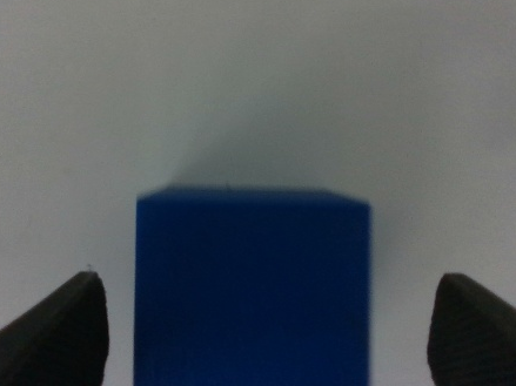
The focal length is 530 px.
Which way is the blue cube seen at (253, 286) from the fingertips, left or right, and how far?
left by 0.3 centimetres
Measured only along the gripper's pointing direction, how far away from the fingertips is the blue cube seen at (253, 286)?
around 0.7 centimetres
